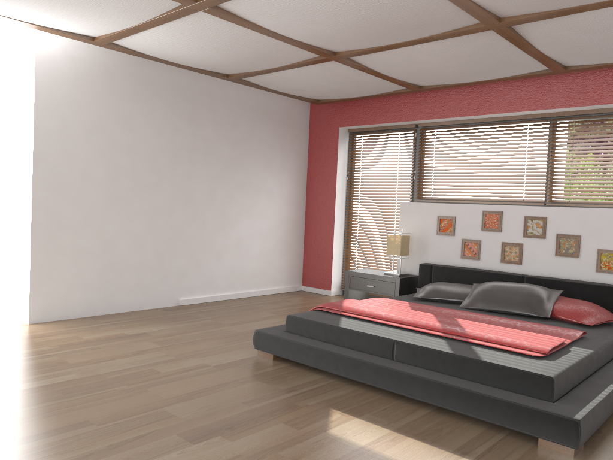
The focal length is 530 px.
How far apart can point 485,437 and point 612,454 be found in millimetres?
566

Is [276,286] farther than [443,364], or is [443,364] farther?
[276,286]

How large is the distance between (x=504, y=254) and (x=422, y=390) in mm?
2589

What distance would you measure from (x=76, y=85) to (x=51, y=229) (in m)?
1.28

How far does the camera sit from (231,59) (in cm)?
453

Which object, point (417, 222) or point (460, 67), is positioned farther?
point (417, 222)

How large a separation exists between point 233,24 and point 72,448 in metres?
2.88

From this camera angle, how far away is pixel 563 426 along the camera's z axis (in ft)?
7.99

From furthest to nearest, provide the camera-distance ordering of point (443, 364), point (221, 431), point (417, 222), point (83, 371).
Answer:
point (417, 222) → point (83, 371) → point (443, 364) → point (221, 431)

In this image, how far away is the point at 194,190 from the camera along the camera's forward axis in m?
5.64

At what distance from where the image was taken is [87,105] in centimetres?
473

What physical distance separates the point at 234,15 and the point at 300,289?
403 centimetres

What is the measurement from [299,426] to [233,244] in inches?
142

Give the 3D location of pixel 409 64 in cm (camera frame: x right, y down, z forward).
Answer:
(87, -140, 448)

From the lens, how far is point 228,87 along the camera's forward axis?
5.89 m

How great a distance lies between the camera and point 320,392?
124 inches

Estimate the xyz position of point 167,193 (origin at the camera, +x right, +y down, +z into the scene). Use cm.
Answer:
(-141, -37, 540)

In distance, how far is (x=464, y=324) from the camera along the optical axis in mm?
3528

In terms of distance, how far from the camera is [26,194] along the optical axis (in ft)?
14.8

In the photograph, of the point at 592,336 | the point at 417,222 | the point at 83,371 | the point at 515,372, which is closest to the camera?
the point at 515,372

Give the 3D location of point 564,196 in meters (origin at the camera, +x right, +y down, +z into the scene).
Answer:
(2.43, -0.31, 5.00)

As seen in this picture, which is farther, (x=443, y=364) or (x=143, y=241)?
(x=143, y=241)

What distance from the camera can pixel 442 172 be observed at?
5.84m
